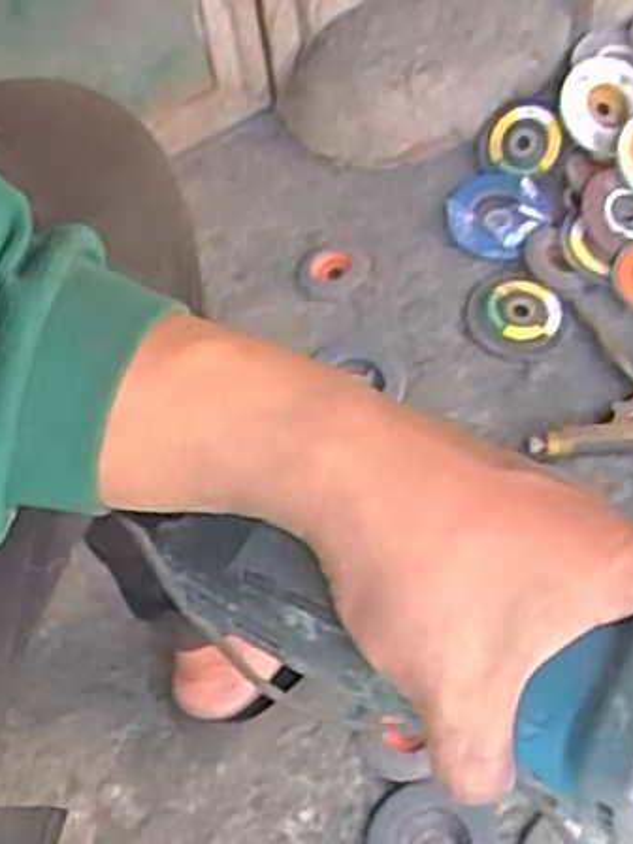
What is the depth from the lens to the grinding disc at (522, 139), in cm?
111.6
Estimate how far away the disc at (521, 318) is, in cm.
103.8
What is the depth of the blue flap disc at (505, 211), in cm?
107.7
